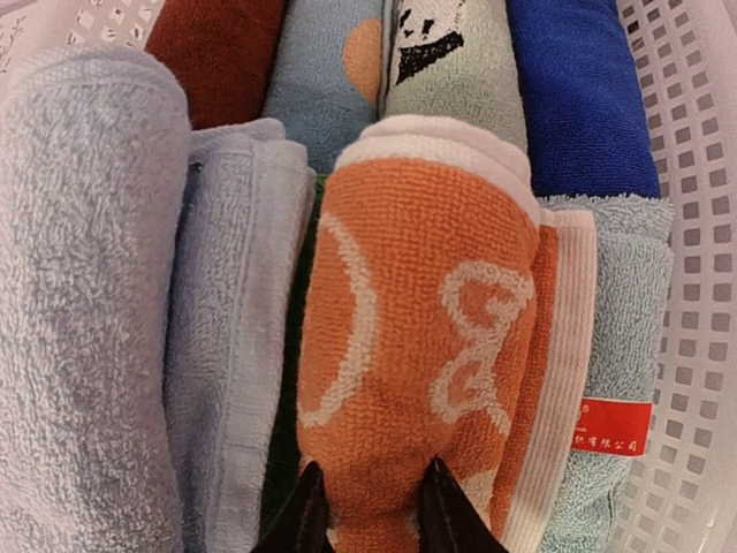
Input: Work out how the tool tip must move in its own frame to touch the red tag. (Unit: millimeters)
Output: The move is 66 millimeters right, 10 millimeters up and 0 millimeters forward.
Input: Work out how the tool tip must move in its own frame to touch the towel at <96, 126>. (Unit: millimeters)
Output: The move is 55 millimeters left, 87 millimeters up and 5 millimeters forward.
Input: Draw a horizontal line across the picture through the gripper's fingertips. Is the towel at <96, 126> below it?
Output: No.
